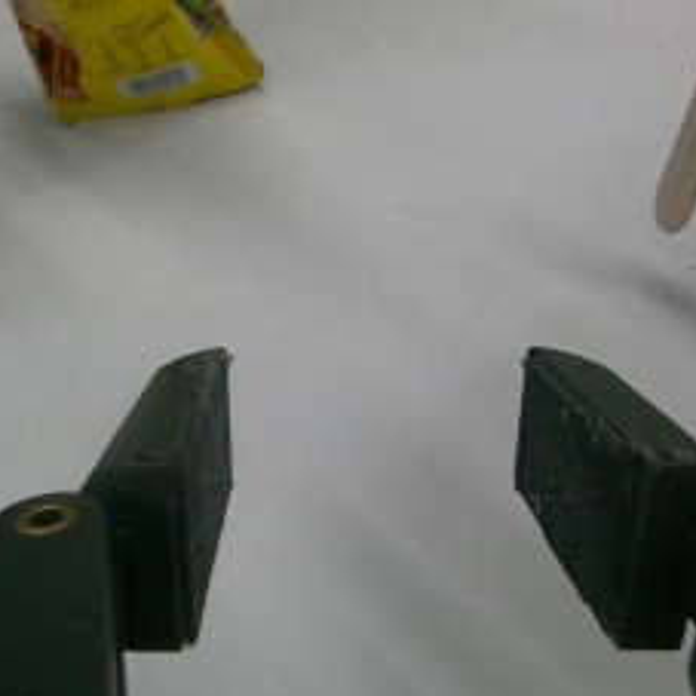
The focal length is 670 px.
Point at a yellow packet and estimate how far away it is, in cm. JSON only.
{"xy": [127, 53], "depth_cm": 26.5}
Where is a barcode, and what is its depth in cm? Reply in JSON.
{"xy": [173, 78], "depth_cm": 27.9}
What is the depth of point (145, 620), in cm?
7.4
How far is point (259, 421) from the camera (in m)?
0.19
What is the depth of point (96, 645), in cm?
5.2
